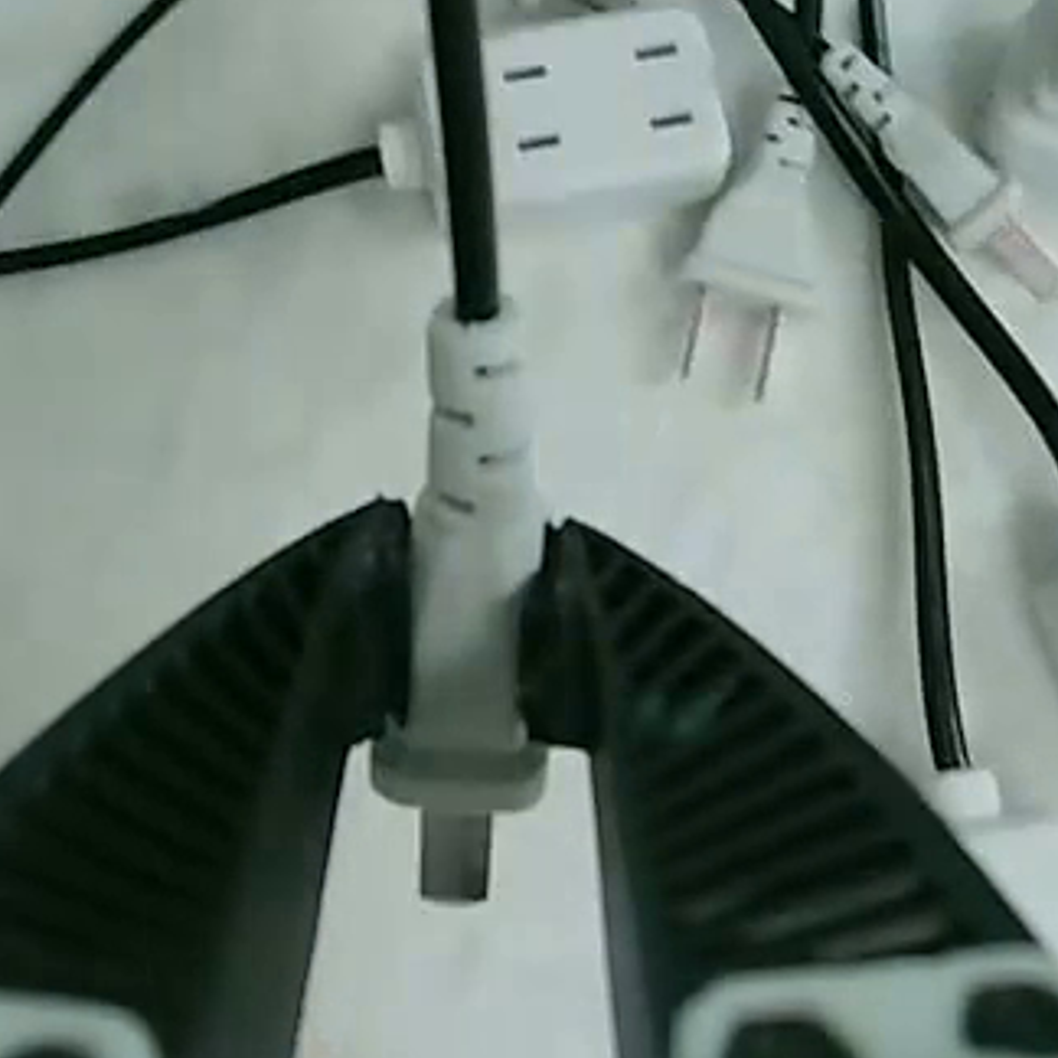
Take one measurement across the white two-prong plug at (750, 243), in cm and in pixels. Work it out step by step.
Physical span ≈ 1.9 cm
Opposite edges: (706, 221), (814, 275)
Span in the image = √((814 - 706)² + (275 - 221)²) = 121 px
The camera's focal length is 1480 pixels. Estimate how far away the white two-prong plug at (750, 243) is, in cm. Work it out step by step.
Distance = focal length · physical span / span in the image = 1480 · 1.9 / 121 = 23.2 cm
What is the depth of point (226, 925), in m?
0.085
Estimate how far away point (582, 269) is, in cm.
25.2
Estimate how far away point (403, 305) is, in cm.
25.0
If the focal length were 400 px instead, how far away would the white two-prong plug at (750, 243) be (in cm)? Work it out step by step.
Distance = focal length · physical span / span in the image = 400 · 1.9 / 121 = 6.3 cm
